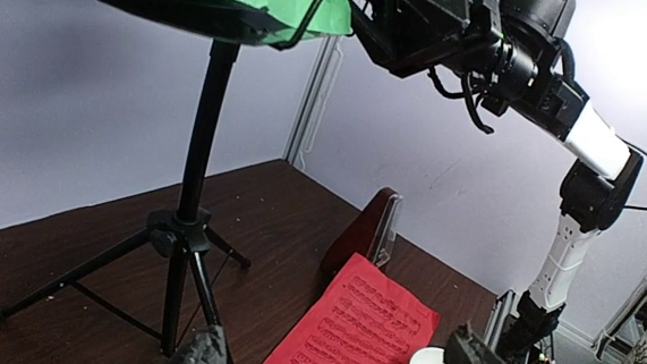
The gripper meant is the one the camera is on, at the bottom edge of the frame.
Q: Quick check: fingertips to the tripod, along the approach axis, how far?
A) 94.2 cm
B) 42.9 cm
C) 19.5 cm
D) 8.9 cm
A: C
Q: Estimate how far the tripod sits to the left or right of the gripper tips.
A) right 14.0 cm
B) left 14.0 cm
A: B
